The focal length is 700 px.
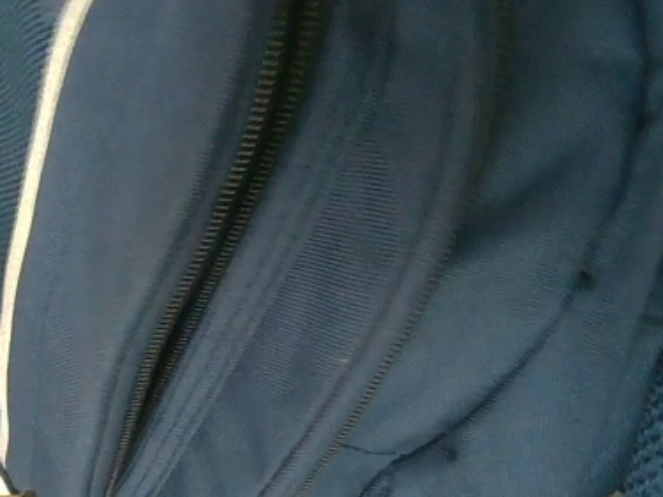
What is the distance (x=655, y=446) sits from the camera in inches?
6.82

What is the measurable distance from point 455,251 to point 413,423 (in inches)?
1.85

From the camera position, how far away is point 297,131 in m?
0.129

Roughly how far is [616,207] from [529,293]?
2.5 centimetres

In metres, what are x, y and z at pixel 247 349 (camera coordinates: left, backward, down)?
(0.019, -0.155, 0.023)

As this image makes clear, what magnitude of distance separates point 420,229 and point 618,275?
0.158 ft

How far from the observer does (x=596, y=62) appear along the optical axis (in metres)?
0.147

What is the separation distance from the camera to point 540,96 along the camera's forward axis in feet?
0.471

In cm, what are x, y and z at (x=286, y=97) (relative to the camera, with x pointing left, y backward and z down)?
(0.8, -12.6, -2.7)

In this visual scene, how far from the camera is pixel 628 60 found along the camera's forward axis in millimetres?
148

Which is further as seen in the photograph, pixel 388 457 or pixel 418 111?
pixel 388 457

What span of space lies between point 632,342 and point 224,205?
0.323 feet

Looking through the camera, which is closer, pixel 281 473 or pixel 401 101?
pixel 401 101

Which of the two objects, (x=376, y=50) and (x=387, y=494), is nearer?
(x=376, y=50)

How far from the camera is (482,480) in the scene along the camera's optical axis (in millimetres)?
171

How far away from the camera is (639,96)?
14.8cm

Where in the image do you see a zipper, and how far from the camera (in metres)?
(231,200), 0.133 metres

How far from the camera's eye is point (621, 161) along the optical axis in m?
0.148
